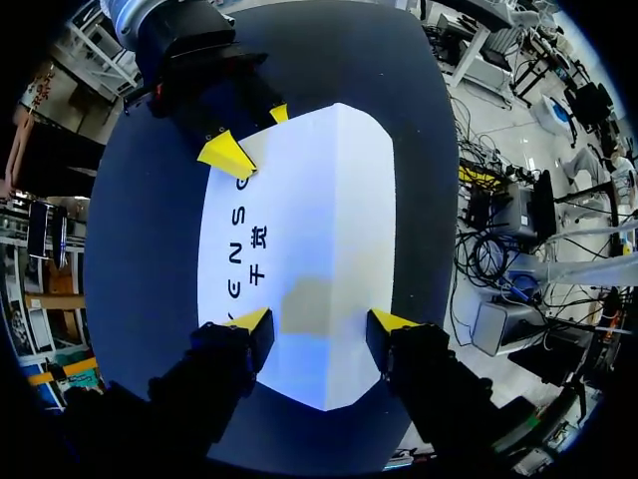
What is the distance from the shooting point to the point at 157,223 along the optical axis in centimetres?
22.3

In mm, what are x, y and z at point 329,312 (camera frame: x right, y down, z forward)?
(4, 38, 98)

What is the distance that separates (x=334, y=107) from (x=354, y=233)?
7.8 centimetres

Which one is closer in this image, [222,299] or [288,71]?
[222,299]

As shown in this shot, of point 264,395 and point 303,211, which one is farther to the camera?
point 264,395

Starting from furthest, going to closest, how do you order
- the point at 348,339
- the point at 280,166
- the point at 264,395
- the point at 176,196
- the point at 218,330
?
the point at 176,196 → the point at 264,395 → the point at 280,166 → the point at 348,339 → the point at 218,330

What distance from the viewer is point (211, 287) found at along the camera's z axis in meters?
0.154

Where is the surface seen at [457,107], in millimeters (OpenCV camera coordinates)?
(900, -840, 985)

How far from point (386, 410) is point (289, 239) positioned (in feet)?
0.782

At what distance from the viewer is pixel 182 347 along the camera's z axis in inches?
8.03

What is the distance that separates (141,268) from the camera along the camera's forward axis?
8.64 inches

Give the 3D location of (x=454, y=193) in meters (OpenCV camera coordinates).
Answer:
(0.150, -0.047, 0.200)

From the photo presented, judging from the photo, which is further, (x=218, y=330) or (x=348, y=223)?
(x=348, y=223)

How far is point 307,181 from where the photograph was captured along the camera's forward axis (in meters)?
0.113

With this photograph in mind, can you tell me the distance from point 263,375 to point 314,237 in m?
0.101

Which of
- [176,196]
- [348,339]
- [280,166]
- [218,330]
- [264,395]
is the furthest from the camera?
[176,196]

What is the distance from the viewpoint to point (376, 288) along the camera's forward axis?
0.119 metres

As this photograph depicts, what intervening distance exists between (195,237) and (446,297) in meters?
0.288

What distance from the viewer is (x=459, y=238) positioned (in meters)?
0.818

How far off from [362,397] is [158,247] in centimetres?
31.4

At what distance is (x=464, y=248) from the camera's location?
80.8cm

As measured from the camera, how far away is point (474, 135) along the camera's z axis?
956 millimetres

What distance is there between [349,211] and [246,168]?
76mm
